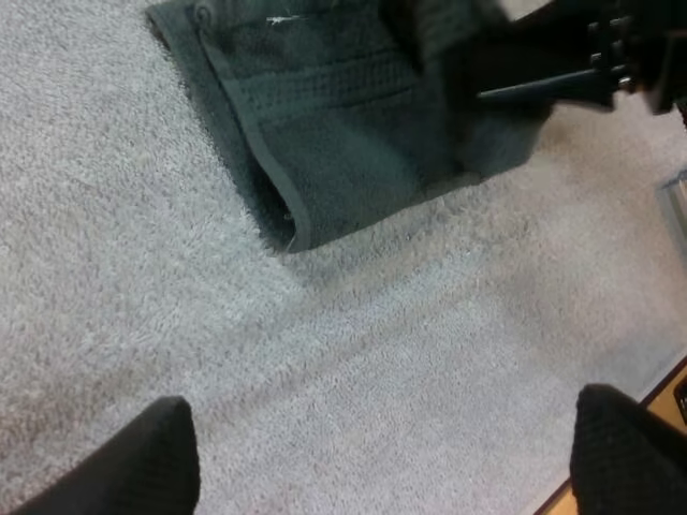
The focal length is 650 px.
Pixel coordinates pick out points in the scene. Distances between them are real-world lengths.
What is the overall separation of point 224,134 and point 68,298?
0.107m

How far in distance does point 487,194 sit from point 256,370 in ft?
0.661

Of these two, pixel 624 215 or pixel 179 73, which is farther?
pixel 624 215

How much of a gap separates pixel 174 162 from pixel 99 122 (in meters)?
0.035

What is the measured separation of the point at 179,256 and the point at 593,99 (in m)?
0.188

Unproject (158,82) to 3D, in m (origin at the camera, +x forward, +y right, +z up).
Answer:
(0.305, -0.092, 0.087)

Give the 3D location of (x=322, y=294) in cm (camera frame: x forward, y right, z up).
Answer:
(33.2, -1.8, -1.3)

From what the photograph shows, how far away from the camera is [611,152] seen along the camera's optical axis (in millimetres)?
518

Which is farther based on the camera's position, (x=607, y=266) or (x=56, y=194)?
(x=607, y=266)

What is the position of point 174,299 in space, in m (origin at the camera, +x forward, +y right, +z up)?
(0.287, -0.080, -0.013)

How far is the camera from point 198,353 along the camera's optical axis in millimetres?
288

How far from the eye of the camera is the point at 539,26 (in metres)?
0.268

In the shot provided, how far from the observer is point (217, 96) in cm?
31.9

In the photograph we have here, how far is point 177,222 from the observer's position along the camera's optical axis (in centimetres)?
29.5

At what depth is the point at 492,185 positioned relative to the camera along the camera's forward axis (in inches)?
16.78

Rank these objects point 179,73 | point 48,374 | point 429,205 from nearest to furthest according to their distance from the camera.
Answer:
1. point 48,374
2. point 179,73
3. point 429,205

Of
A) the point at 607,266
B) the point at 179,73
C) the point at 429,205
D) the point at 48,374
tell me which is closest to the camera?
the point at 48,374

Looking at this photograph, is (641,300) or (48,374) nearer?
(48,374)

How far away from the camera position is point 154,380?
0.900ft

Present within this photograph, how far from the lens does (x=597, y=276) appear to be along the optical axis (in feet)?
1.549

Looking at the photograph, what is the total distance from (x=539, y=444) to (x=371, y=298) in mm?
146

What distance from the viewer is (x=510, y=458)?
383 millimetres
